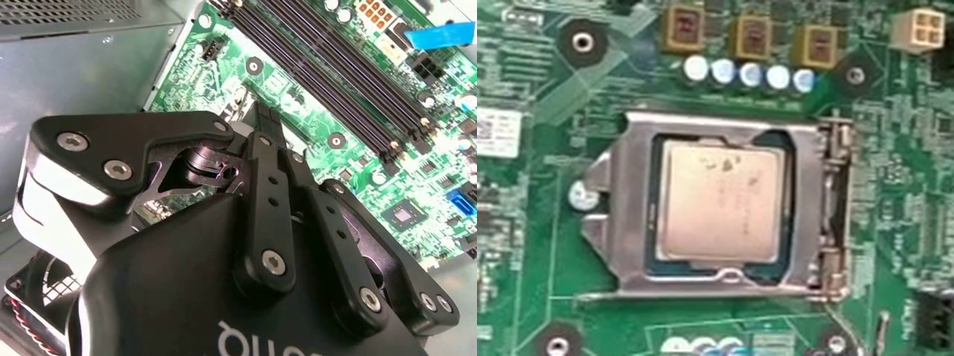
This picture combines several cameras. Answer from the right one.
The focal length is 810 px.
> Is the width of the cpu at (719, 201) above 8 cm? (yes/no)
No.
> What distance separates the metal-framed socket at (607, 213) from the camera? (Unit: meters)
The metal-framed socket at (607, 213) sits about 0.203 m away.
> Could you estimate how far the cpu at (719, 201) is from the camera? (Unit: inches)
Approximately 8.2 in.
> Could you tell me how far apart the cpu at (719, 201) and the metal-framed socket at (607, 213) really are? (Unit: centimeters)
I get 2.8 cm.
